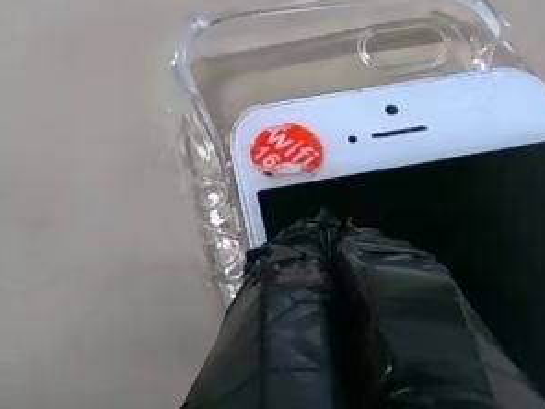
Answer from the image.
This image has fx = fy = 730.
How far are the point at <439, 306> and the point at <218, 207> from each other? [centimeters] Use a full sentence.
The point at <218, 207> lies at a distance from the point at <439, 306> of about 4.5 centimeters.
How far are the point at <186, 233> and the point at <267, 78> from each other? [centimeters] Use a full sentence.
The point at <267, 78> lies at a distance from the point at <186, 233> of about 2.9 centimeters.
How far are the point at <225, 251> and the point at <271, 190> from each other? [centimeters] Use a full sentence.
The point at <271, 190> lies at a distance from the point at <225, 251> of about 1.1 centimeters.
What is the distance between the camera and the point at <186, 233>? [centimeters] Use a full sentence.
In this image, the depth of the point at <186, 233> is roughly 10.4 centimeters.
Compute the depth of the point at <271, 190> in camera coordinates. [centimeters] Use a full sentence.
The point at <271, 190> appears at a camera distance of 10.2 centimeters.
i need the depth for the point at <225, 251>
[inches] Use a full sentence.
The camera sees the point at <225, 251> at a depth of 4.1 inches.
